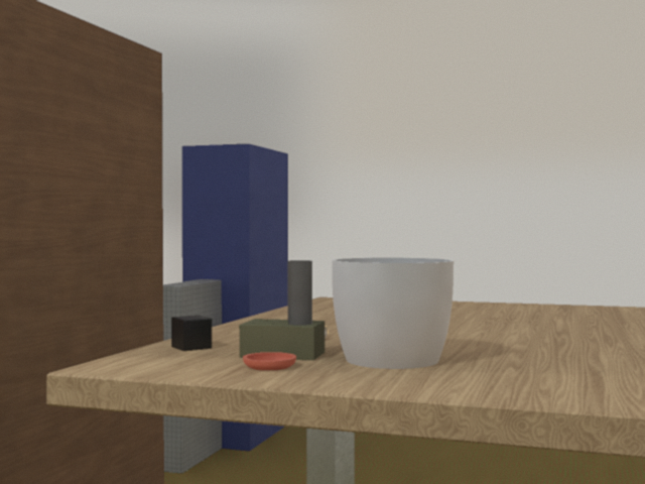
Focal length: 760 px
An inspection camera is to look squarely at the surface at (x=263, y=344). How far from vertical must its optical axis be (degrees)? approx. 90 degrees
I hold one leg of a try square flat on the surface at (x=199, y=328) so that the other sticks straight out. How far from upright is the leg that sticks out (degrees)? approx. 90 degrees
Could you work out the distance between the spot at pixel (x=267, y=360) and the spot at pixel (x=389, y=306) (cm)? approx. 13.5cm
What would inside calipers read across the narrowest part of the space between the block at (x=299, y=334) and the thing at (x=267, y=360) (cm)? approx. 1.8cm
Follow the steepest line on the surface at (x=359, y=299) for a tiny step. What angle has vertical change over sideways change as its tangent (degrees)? approx. 86 degrees
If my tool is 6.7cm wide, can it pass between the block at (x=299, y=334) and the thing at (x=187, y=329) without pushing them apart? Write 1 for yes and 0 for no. 0
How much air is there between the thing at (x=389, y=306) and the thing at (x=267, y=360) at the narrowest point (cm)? approx. 4.9cm
